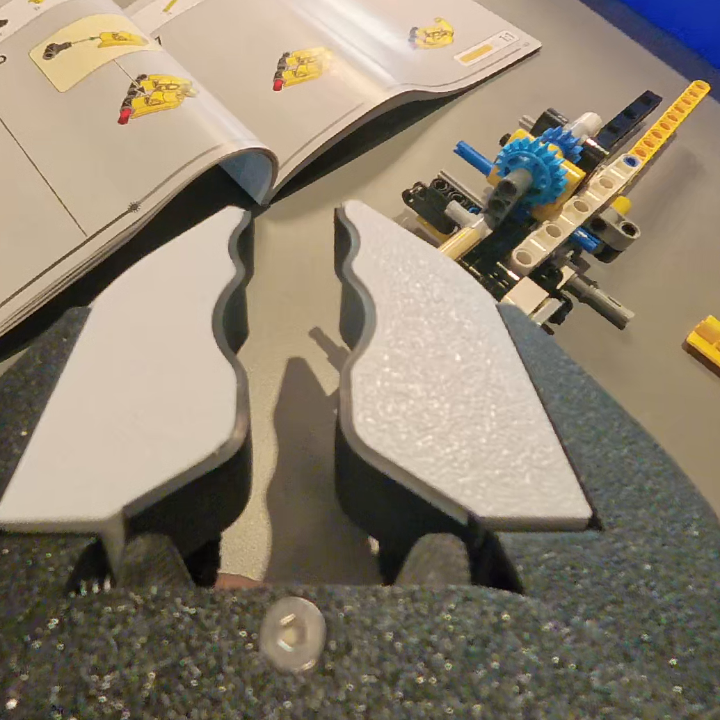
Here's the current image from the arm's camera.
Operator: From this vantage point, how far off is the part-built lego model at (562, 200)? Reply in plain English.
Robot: The camera sees the part-built lego model at (562, 200) at a depth of 17.5cm.
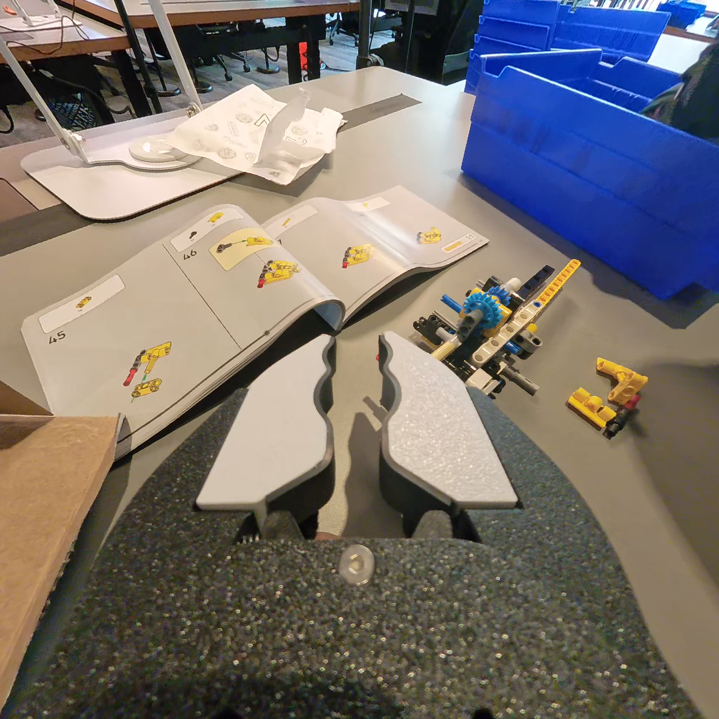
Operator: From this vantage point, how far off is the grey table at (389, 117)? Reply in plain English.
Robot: The camera sees the grey table at (389, 117) at a depth of 47.1cm.
